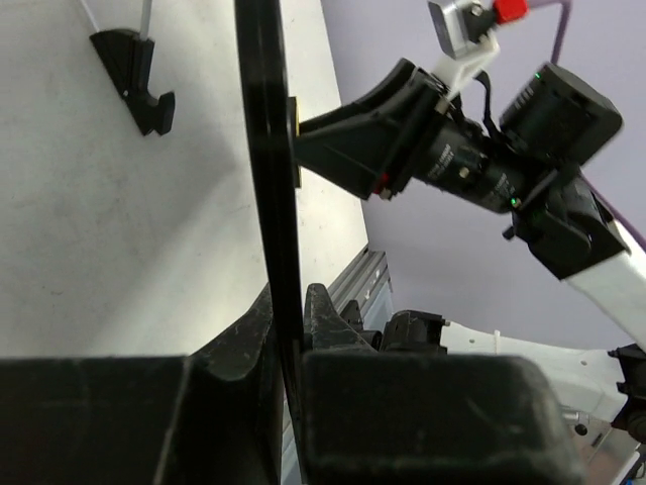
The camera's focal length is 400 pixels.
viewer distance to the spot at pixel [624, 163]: 58 centimeters
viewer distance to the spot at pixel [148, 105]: 28 centimeters
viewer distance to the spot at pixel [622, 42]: 55 centimeters
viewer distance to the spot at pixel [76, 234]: 24 centimeters
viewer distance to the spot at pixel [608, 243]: 32 centimeters
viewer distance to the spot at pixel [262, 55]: 5 centimeters
